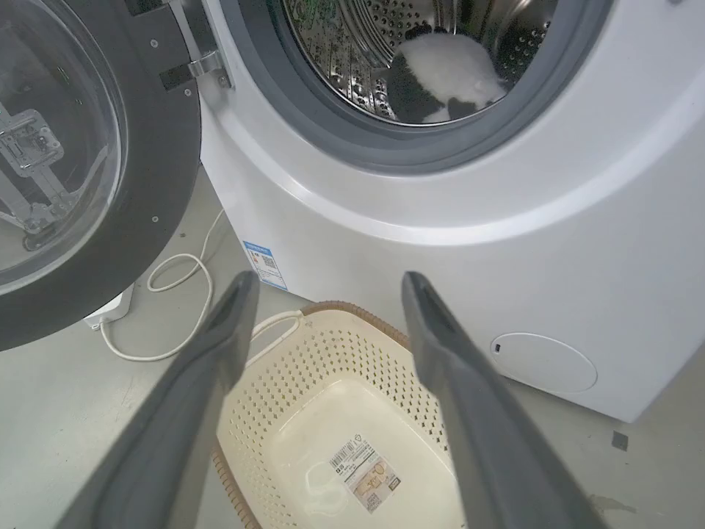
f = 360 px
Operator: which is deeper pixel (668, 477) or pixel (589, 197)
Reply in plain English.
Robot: When pixel (668, 477) and pixel (589, 197) are compared by camera distance, the farther is pixel (668, 477).
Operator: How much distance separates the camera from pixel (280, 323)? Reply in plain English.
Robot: From where the picture was taken, pixel (280, 323) is about 46.1 cm away.
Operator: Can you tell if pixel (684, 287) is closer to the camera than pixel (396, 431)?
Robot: Yes.
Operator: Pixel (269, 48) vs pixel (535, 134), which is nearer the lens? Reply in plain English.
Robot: Out of pixel (269, 48) and pixel (535, 134), closest to the camera is pixel (535, 134).
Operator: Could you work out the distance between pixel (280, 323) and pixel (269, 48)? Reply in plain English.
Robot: The actual distance between pixel (280, 323) and pixel (269, 48) is close to 32.6 cm.
